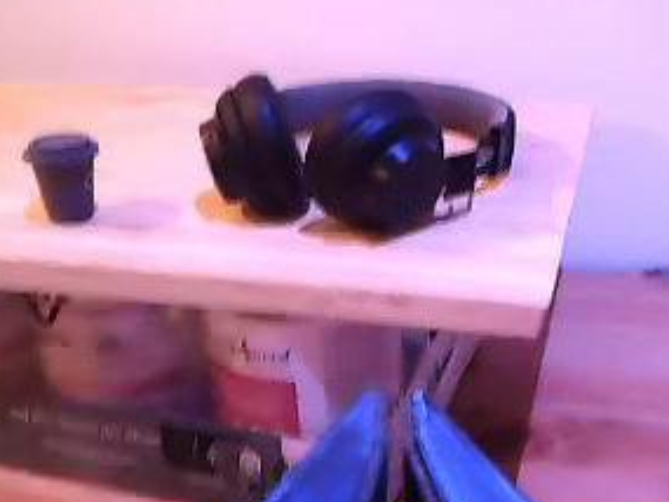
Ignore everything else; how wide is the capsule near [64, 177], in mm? Probably around 28 mm.
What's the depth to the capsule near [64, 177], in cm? It's 53.5 cm away.
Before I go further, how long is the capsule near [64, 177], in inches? Somewhere around 1.8 in.
